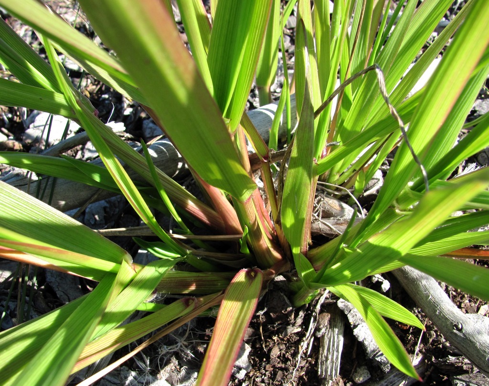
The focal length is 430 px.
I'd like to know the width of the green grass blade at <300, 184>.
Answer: 1.6 centimeters
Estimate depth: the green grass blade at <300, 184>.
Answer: 22.0 centimeters
